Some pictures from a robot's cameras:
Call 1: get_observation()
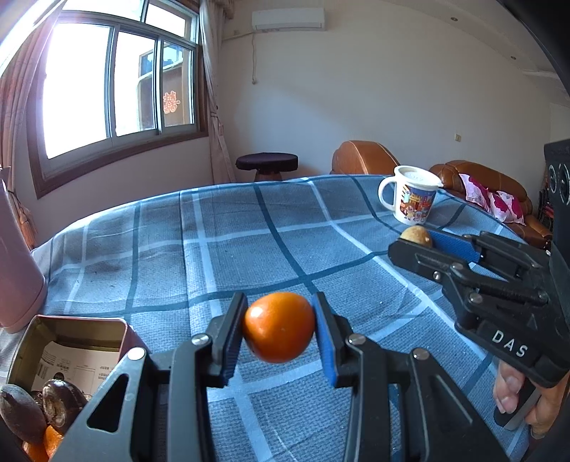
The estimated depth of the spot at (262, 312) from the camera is 94 mm.
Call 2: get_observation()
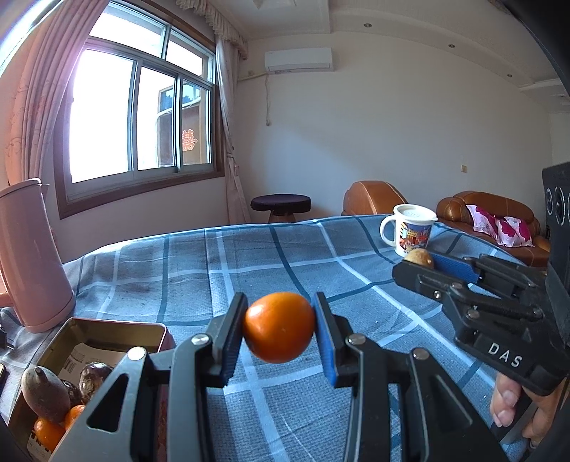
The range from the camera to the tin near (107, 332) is 172 mm.
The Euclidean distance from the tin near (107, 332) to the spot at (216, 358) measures 204 mm.
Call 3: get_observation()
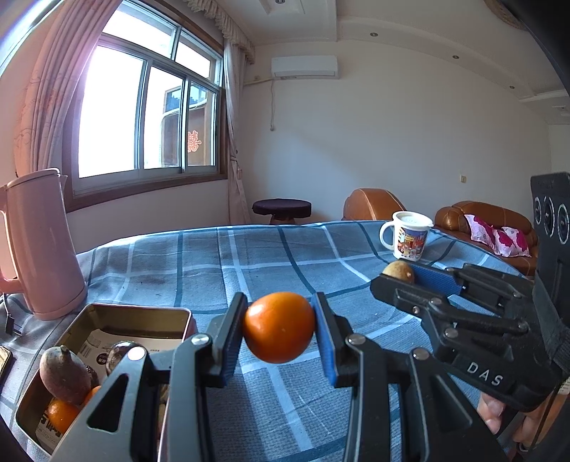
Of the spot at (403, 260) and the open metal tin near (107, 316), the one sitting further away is the open metal tin near (107, 316).
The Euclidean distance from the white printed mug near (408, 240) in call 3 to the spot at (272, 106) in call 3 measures 2485 mm.
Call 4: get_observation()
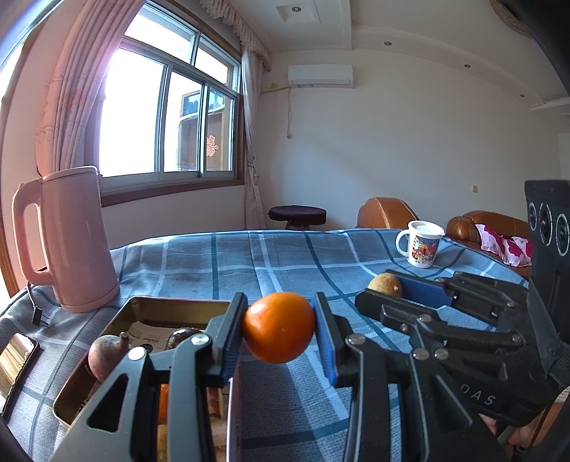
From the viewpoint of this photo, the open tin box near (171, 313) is 244 mm away.
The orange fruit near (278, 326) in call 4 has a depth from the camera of 89 mm.
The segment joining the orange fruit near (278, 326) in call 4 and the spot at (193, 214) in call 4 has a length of 1711 mm.
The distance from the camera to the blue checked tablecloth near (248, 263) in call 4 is 415 mm.
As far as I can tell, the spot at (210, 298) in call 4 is 329 mm from the camera.
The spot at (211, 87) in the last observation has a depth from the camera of 1597 mm.
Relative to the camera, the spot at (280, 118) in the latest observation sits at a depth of 2372 mm.
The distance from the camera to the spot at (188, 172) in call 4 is 1605 mm.
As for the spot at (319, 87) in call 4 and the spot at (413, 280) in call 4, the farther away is the spot at (319, 87) in call 4.
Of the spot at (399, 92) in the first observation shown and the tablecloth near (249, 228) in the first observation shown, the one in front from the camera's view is the tablecloth near (249, 228) in the first observation shown.
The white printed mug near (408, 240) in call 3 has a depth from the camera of 416 mm.
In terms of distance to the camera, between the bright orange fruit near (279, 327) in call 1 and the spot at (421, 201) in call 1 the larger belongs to the spot at (421, 201) in call 1.
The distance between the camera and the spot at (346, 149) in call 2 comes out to 2204 mm.
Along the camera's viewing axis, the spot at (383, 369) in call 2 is 58 mm out.
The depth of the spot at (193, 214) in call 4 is 1637 mm.
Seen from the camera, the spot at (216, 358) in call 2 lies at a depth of 71 mm.
